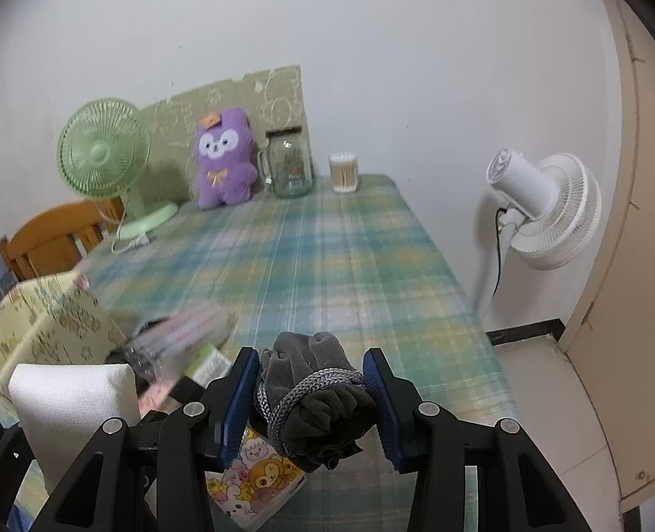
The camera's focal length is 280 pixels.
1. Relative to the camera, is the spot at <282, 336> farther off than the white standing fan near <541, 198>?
No
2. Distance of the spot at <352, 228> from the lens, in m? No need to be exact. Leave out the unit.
0.41
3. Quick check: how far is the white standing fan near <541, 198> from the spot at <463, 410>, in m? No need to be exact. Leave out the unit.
0.52
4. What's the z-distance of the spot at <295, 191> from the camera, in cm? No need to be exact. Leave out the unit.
54
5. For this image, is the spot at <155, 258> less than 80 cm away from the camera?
Yes
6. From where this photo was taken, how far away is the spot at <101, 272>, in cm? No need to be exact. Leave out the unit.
40
